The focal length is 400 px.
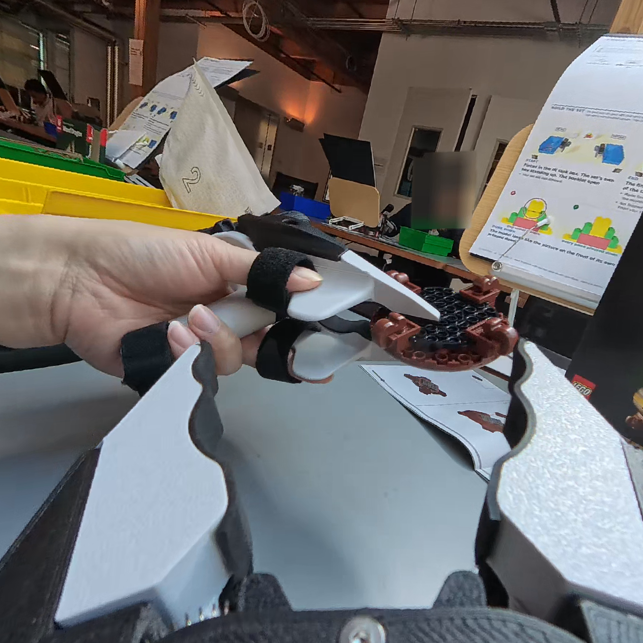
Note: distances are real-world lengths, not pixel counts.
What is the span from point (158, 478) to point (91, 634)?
0.091ft

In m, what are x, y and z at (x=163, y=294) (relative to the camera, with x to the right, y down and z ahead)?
(-0.076, -0.010, 0.210)

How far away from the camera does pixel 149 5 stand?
489.8cm

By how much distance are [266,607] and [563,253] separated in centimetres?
55.8

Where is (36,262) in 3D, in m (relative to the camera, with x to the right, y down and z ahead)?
(-0.121, -0.023, 0.193)

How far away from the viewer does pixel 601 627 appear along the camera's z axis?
4.6cm

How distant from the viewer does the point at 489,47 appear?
447.1cm

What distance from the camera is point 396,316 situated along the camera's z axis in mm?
198

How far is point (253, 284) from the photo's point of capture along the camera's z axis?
0.696 ft

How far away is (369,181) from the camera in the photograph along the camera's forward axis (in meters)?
2.259

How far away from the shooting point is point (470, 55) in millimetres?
4611

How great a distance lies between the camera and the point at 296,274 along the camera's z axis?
21.6cm

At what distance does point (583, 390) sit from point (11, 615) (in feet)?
1.553

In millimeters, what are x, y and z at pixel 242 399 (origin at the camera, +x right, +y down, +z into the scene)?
(-62, 67, 331)

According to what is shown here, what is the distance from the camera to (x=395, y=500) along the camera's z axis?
243mm

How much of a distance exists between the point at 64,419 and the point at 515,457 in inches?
10.93
